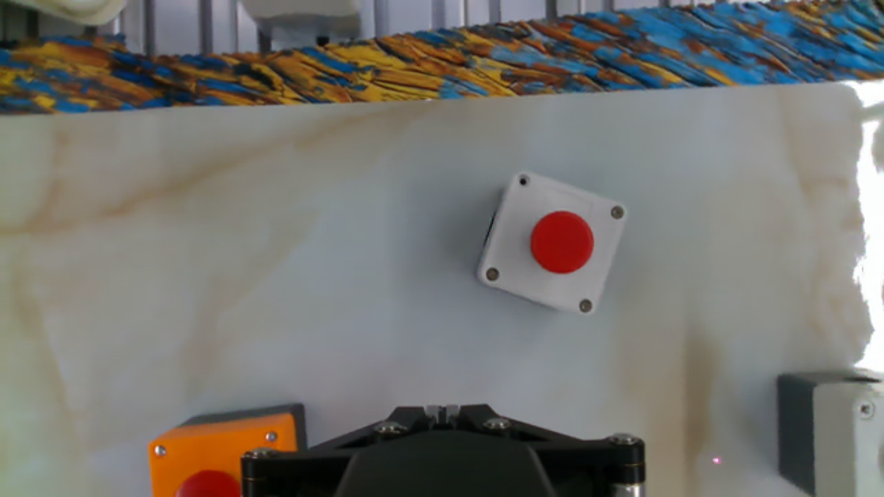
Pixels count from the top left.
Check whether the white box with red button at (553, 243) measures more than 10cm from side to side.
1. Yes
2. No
2
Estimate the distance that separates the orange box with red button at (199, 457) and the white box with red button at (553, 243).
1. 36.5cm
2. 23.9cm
2
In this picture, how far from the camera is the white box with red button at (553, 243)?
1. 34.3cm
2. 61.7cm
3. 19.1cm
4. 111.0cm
1
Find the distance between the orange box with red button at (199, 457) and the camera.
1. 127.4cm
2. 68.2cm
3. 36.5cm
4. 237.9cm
3
